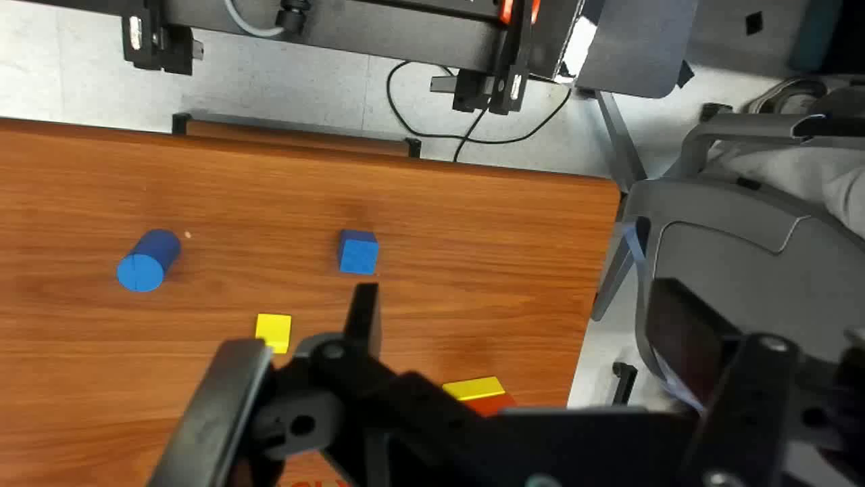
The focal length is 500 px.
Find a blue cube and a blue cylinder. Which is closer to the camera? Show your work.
Blue cube: pixel (359, 244), depth ≈ 42.2 cm
Blue cylinder: pixel (142, 268), depth ≈ 35.5 cm
Depths: 35.5 < 42.2
Answer: blue cylinder
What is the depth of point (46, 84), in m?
1.01
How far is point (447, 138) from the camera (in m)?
1.26
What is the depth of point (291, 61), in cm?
110.6
